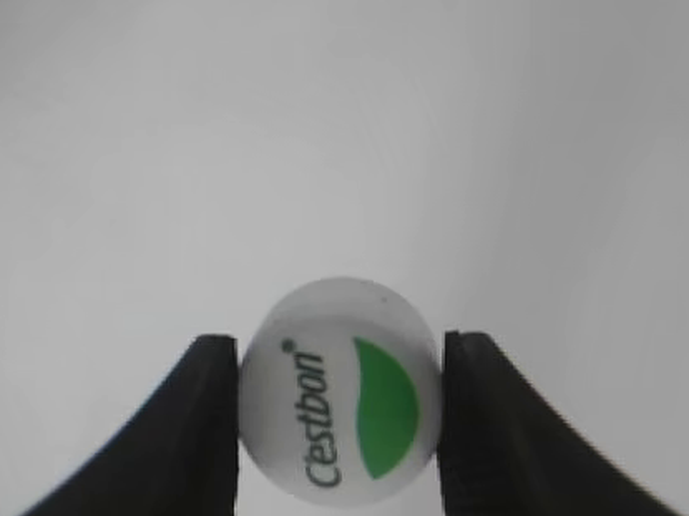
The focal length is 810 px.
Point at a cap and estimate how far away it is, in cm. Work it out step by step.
Pixel: (339, 392)
Edge pixels: (340, 277), (340, 506)
Span in pixels = 506 − 277 = 229 px
Physical span ≈ 3.5 cm
Depth = focal length × physical span / span in pixels = 810 × 3.5 / 229 = 12.4 cm
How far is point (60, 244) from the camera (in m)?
0.279
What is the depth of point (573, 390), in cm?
29.1
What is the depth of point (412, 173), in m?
0.269
